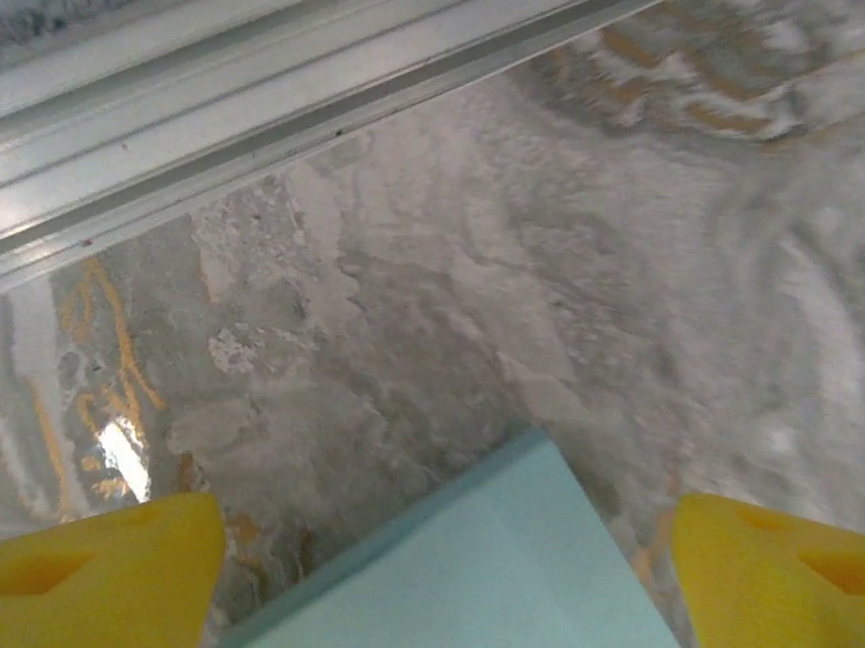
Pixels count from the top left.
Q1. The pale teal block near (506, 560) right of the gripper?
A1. Yes

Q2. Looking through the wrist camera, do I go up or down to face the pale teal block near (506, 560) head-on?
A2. Down

